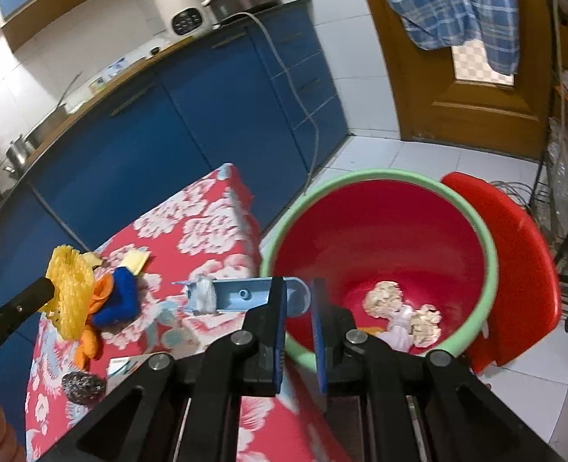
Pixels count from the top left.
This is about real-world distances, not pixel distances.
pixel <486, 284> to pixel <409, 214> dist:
16.7 centimeters
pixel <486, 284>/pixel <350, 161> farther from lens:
Pixel <350, 161>
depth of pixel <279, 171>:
107.9 centimeters
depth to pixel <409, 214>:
32.9 centimeters
